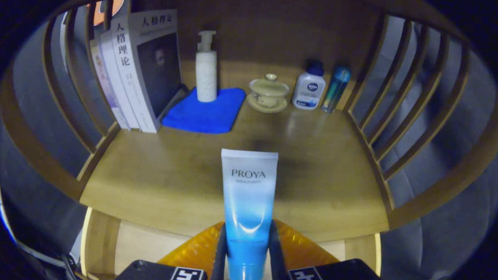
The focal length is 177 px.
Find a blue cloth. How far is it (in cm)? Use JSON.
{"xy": [206, 109], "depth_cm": 30.8}
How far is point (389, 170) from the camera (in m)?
0.241
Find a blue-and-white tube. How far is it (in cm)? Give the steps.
Location: (249, 211)
Edge pixels: (224, 215), (272, 218)
Apparent size = √((272 − 224)² + (218 − 215)²) = 48 px
Actual size ≈ 3.5 cm
Distance = focal length × actual size ÷ apparent size = 177 × 3.5 ÷ 48 = 12.9 cm
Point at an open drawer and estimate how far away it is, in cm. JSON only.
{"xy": [147, 241], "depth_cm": 25.2}
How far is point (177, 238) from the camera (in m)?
0.269
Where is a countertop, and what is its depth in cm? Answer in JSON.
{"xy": [169, 173], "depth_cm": 23.2}
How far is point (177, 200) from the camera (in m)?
0.206
